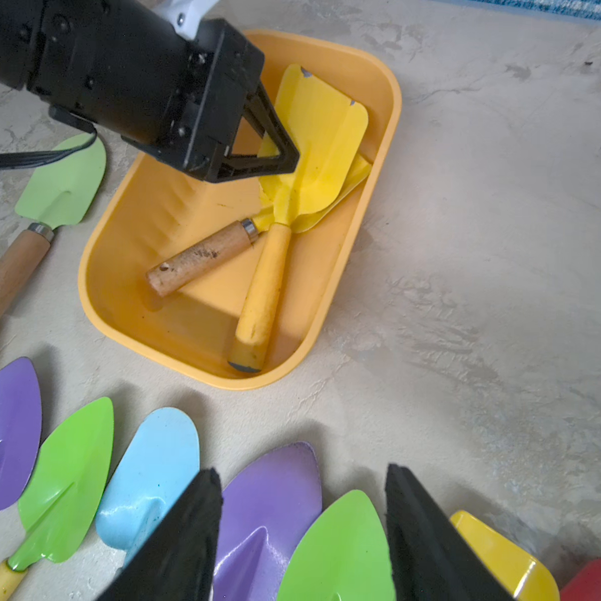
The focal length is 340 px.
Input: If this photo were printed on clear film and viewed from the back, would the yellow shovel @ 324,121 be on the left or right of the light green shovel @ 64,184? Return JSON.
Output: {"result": "left"}
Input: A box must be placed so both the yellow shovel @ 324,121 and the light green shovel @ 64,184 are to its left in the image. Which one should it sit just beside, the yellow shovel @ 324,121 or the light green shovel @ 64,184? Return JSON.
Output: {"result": "the yellow shovel"}
